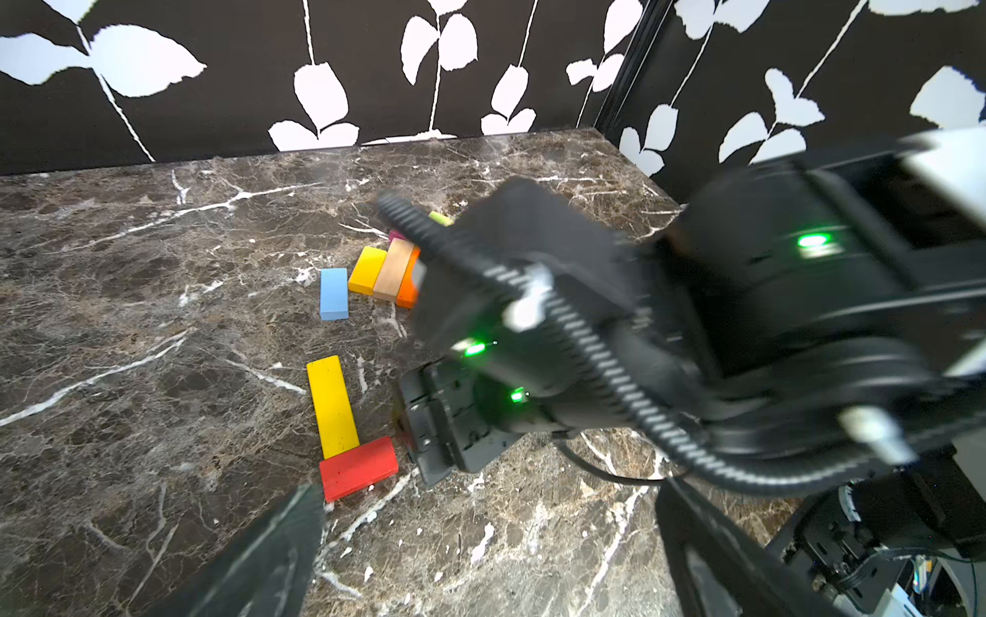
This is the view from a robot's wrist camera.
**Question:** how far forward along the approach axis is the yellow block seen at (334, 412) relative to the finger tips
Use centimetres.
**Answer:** 17.7

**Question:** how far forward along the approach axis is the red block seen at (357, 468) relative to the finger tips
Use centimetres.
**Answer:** 13.9

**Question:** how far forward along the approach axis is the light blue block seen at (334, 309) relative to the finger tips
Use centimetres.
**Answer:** 27.2

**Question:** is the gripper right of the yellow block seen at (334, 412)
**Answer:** Yes

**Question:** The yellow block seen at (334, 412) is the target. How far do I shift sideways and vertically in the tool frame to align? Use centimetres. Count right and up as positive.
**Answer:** -13.7, -14.1

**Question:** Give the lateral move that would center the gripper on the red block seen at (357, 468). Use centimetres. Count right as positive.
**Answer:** -10.7

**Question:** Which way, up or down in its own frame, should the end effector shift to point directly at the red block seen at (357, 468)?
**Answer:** down

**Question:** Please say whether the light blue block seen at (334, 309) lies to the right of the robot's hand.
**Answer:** No

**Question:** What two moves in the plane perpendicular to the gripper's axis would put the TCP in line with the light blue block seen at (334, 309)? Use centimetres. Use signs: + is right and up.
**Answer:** -16.5, -9.3

